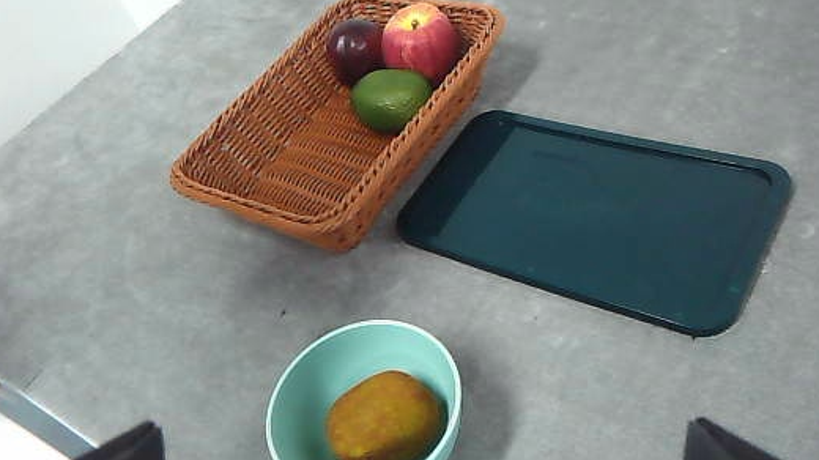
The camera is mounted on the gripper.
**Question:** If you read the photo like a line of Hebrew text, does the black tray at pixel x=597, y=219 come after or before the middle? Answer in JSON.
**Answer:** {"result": "before"}

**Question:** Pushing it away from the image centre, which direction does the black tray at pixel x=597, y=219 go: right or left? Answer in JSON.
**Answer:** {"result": "right"}

